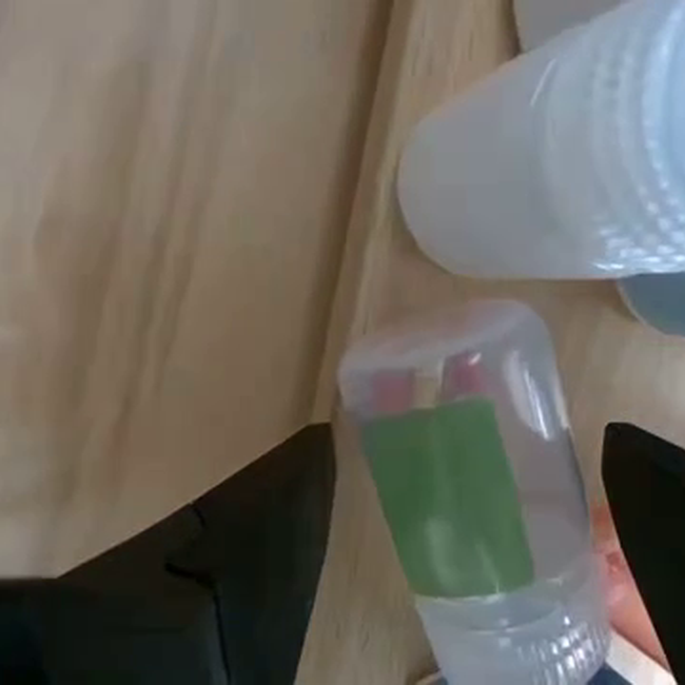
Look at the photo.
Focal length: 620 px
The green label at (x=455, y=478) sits 0.6 inches from the gripper's fingertips.
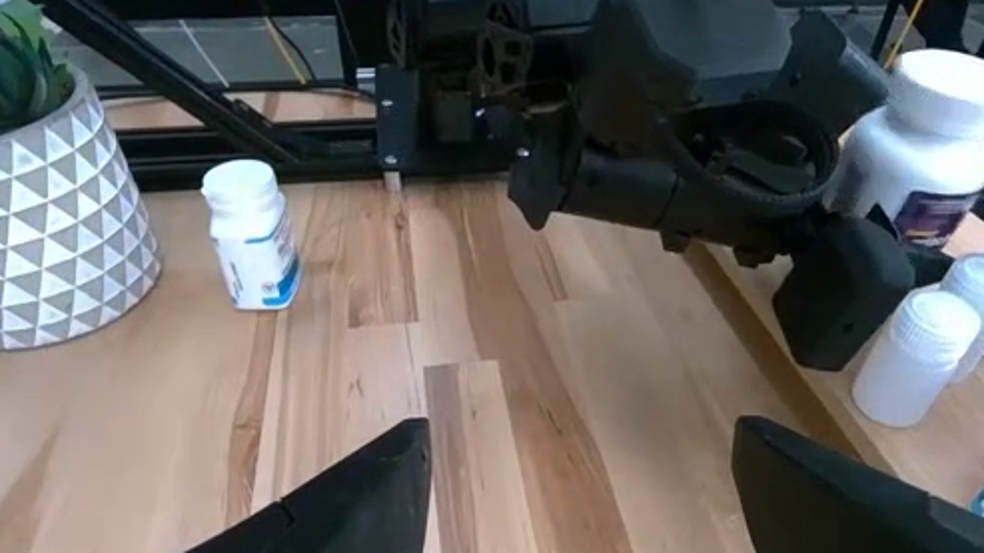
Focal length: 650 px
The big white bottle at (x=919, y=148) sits 10.3 inches from the gripper's fingertips.
